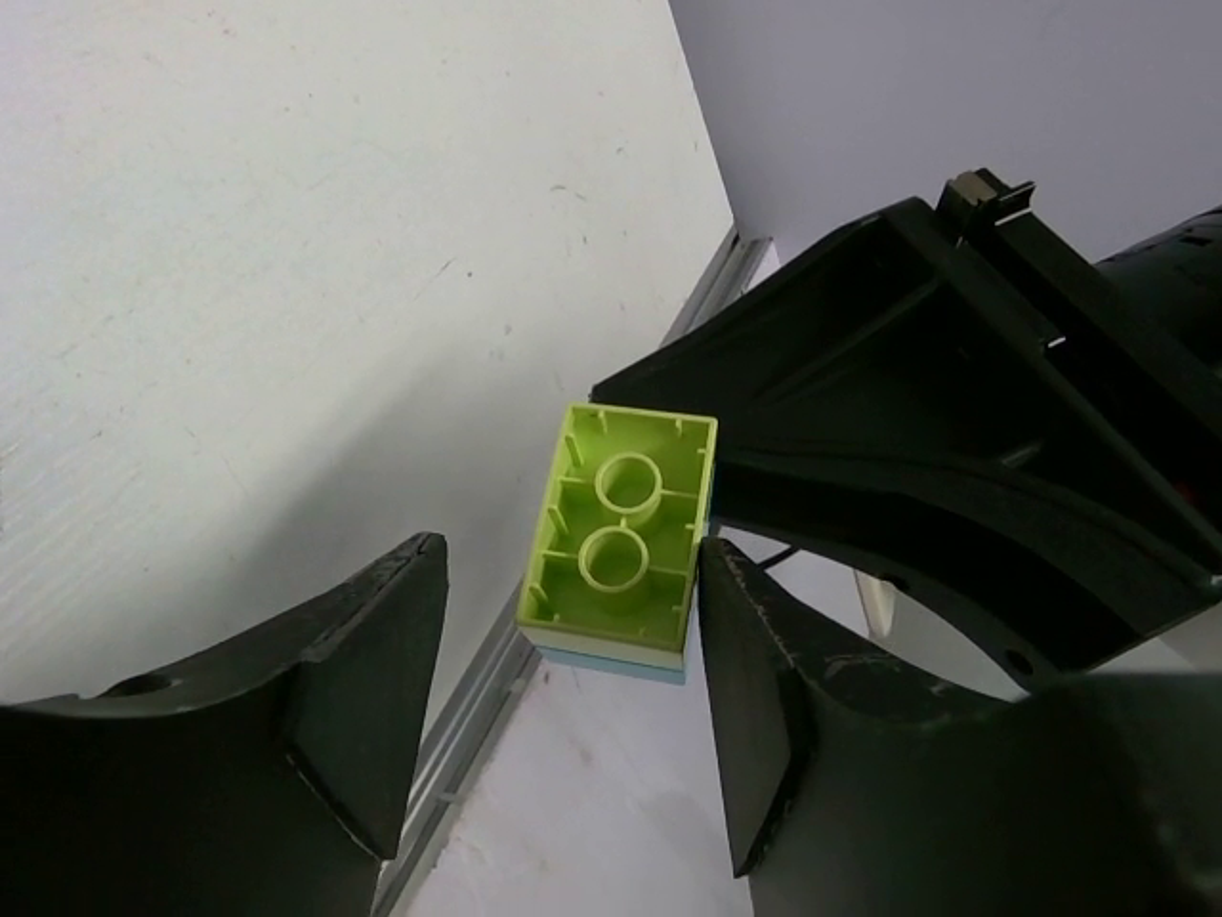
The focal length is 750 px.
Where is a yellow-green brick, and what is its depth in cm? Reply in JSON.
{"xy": [621, 547], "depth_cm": 14.3}
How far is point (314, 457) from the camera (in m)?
0.301
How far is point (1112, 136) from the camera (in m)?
0.566
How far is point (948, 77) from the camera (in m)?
0.581
